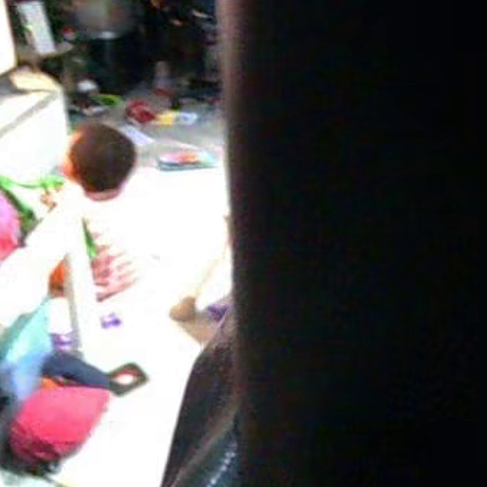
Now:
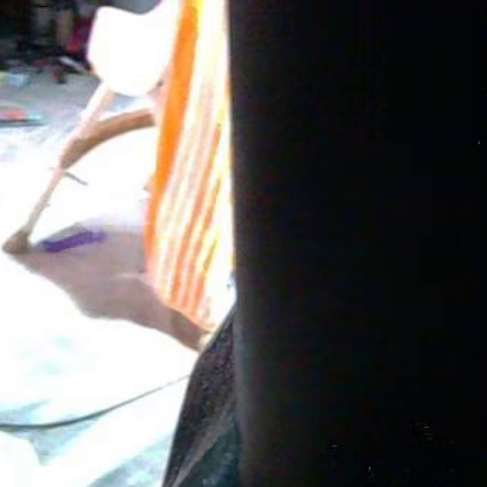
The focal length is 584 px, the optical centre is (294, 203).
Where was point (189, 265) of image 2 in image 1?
hidden
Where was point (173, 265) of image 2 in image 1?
hidden
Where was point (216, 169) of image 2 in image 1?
hidden
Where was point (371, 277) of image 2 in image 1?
moved
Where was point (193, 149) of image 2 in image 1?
hidden
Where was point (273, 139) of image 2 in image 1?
moved
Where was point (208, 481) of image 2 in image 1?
on the gripper
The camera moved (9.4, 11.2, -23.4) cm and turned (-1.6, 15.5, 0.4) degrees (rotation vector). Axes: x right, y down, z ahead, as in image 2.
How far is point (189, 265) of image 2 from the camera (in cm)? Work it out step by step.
In image 1: hidden, so can't triangulate
Depth by eye ≈ 122.3 cm
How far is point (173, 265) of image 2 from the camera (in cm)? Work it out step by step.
In image 1: hidden, so can't triangulate
Depth by eye ≈ 123.9 cm
